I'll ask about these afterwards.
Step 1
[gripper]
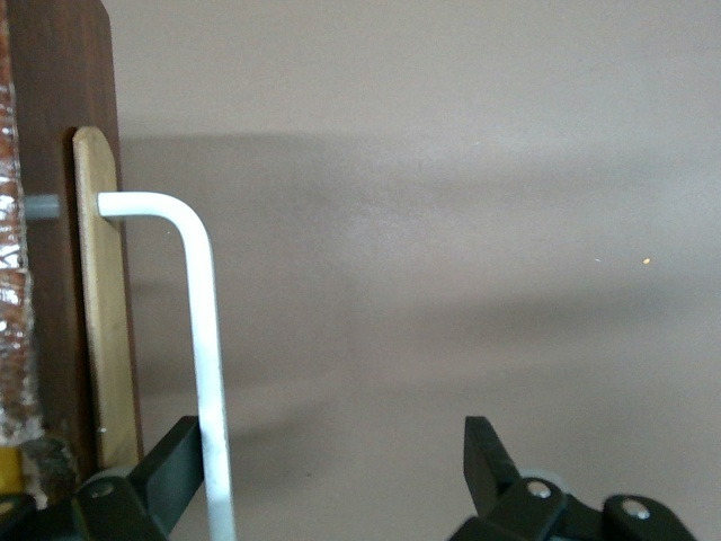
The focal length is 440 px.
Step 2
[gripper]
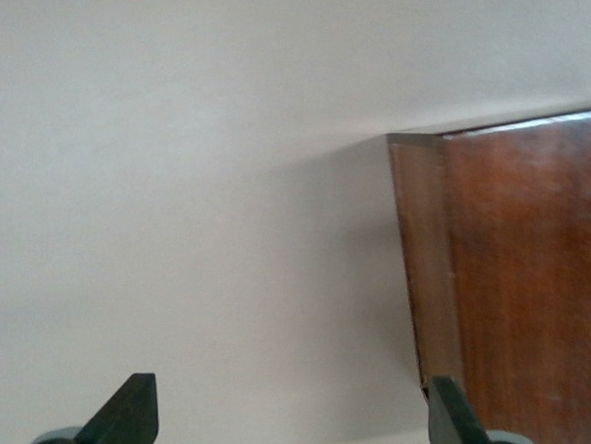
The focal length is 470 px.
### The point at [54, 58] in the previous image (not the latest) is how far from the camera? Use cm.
~13 centimetres

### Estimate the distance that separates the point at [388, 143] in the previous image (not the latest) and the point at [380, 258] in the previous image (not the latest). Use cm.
~8 centimetres

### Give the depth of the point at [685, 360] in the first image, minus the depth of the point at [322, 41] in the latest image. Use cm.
-19 centimetres

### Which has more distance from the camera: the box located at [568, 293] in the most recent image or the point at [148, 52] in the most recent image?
the point at [148, 52] in the most recent image

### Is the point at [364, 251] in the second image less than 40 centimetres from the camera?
no

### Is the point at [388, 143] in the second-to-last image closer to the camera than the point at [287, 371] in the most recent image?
yes

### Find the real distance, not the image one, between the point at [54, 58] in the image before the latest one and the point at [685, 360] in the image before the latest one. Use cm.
~44 centimetres

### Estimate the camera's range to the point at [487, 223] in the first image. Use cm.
~32 centimetres

